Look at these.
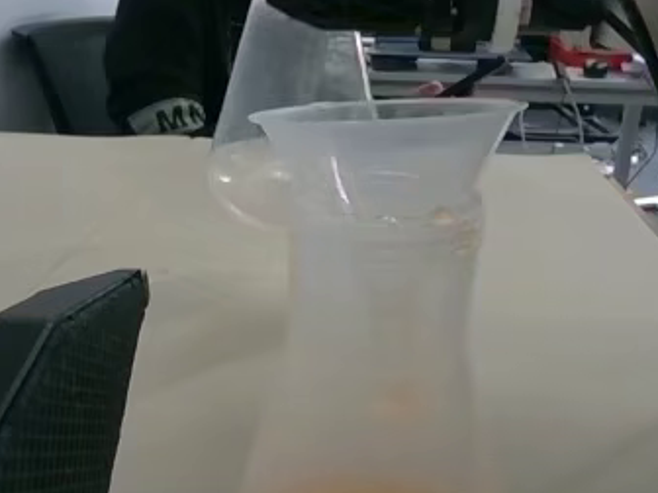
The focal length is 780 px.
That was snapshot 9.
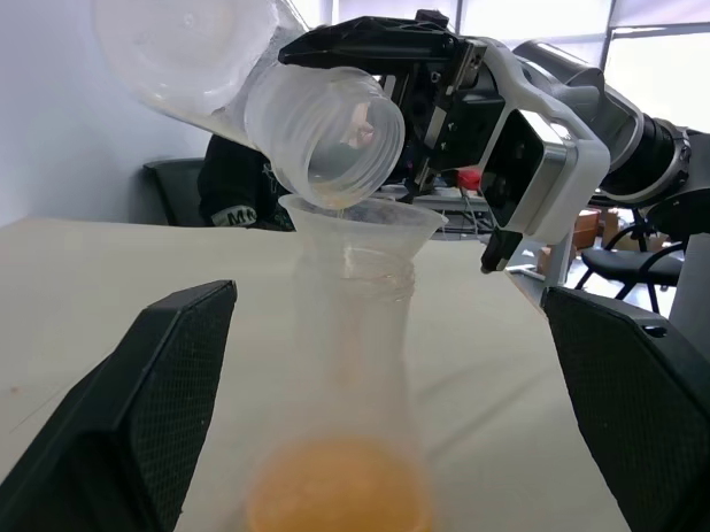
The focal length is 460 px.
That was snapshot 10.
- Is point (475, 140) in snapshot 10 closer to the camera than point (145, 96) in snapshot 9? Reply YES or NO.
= YES
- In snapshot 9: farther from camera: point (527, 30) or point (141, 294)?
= point (527, 30)
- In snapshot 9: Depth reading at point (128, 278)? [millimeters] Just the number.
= 96
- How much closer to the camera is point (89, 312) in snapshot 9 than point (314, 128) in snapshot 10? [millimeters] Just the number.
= 84
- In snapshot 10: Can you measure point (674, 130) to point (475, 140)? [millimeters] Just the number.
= 201
